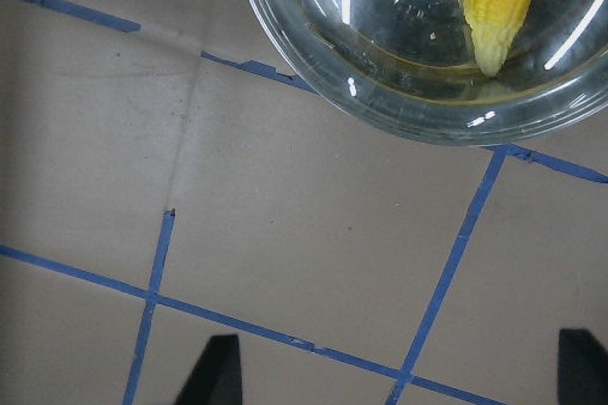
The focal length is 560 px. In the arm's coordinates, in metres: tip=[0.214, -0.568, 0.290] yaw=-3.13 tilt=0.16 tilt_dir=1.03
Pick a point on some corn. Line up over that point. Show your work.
Corn: at (494, 11)
Going straight down, the gripper lands at: (400, 128)
Gap right in the picture ≈ 0.054 m
Gap up in the picture ≈ 0.091 m
Picture right, in the arm's axes = (cos(yaw), sin(yaw)) = (cos(-3.13), sin(-3.13)) = (-1.000, -0.012)
Picture up, in the arm's axes = (-sin(yaw), cos(yaw)) = (0.012, -1.000)
Move = gap right · picture right + gap up · picture up = 0.054 · (-1.000, -0.012) + 0.091 · (0.012, -1.000) = (-0.053, -0.092) m
Goal = tip + move = (0.214, -0.568) + (-0.053, -0.092) = (0.161, -0.660) m
Length of the move = √((-0.053)² + (-0.092)²) = 0.106 m
Already lined up (within 0.02 m)? 0.106 ≥ 0.02, so no
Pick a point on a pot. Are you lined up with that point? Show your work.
Pot: at (465, 1)
Going straight down, the gripper lands at: (400, 128)
Gap right in the picture ≈ 0.039 m
Gap up in the picture ≈ 0.097 m
Picture right, in the arm's axes = (cos(yaw), sin(yaw)) = (cos(-3.13), sin(-3.13)) = (-1.000, -0.012)
Picture up, in the arm's axes = (-sin(yaw), cos(yaw)) = (0.012, -1.000)
Move = gap right · picture right + gap up · picture up = 0.039 · (-1.000, -0.012) + 0.097 · (0.012, -1.000) = (-0.038, -0.097) m
Goal = tip + move = (0.214, -0.568) + (-0.038, -0.097) = (0.176, -0.665) m
Length of the move = √((-0.038)² + (-0.097)²) = 0.104 m
Lined up (within 0.02 m)? 0.104 ≥ 0.02, so no
